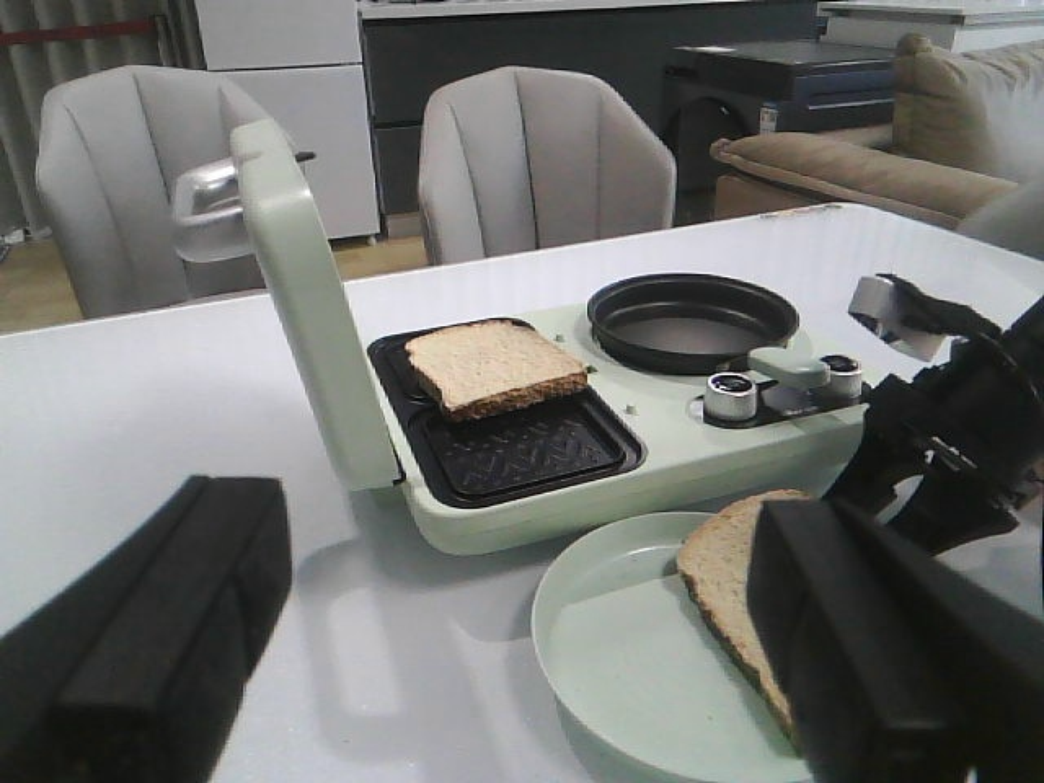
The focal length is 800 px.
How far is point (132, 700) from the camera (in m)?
0.063
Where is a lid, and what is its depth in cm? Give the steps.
Location: (281, 216)
Endpoints: (280, 317), (345, 295)
Size in pixels = sqrt((345 - 280)^2 + (317 - 295)^2) = 69 px
Actual size: about 3.1 cm
Depth = focal length * actual size / size in pixels = 800 * 3.1 / 69 = 35.9 cm
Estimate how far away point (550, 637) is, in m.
0.422
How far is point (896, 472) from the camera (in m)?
0.418
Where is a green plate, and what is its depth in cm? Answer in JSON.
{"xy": [632, 661], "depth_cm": 41.4}
